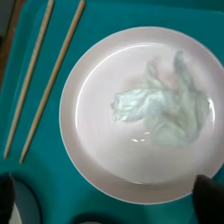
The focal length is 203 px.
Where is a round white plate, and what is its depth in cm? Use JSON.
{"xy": [99, 149], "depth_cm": 24.3}
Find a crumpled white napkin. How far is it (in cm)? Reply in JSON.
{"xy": [163, 112], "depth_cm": 22.0}
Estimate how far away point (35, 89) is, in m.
0.29
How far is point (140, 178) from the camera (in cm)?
22.4
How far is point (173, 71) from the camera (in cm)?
21.6
